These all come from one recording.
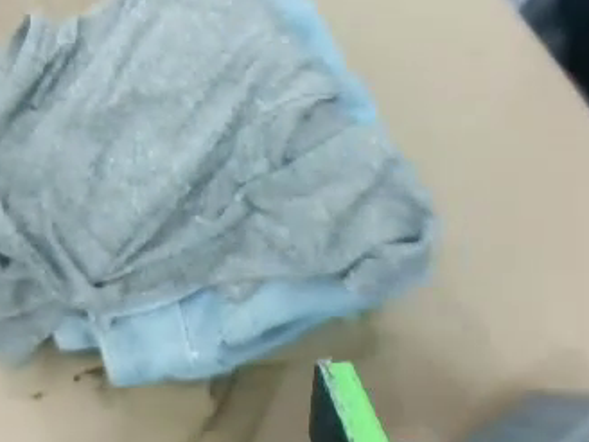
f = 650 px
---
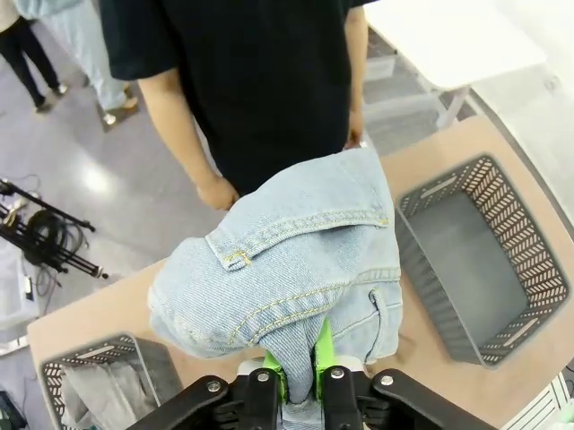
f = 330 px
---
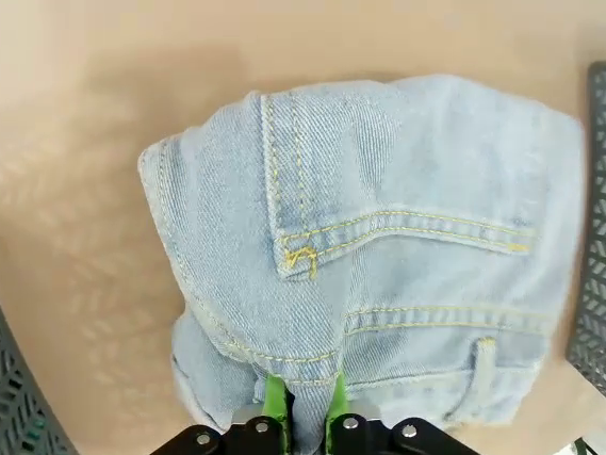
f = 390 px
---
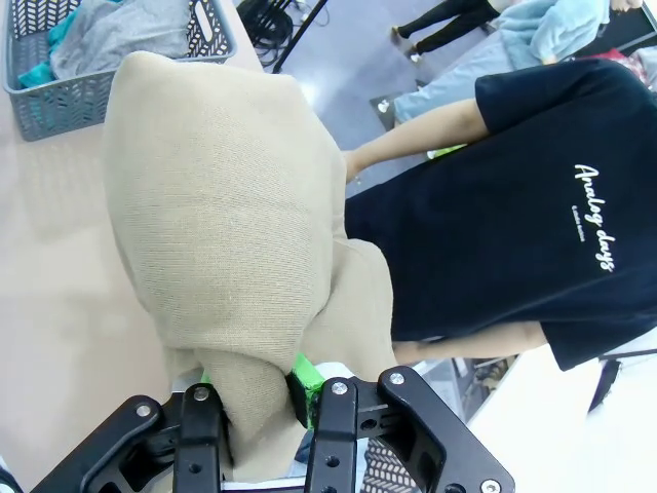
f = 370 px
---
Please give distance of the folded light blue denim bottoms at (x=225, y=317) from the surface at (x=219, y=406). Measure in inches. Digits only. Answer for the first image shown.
3.6
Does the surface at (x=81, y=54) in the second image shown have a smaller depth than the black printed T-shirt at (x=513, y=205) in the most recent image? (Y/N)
N
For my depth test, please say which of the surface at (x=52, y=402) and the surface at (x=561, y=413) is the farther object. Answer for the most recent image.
surface at (x=561, y=413)
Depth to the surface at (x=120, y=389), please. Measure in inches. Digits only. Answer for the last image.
14.9
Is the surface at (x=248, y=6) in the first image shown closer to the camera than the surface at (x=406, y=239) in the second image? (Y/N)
Y
